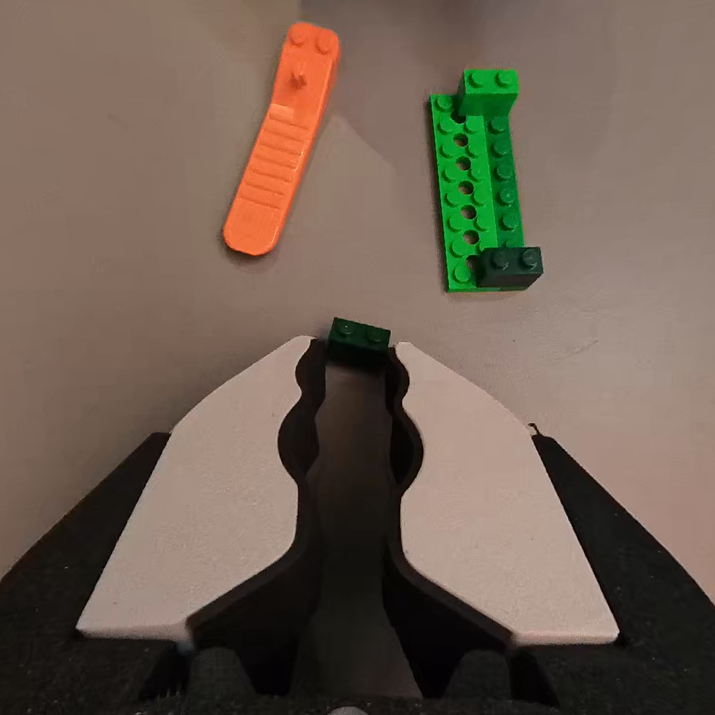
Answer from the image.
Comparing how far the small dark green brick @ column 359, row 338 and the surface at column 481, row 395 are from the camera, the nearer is the surface at column 481, row 395.
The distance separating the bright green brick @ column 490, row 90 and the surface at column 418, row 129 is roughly 2.3 cm.
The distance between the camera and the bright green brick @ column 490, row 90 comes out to 15.5 cm.
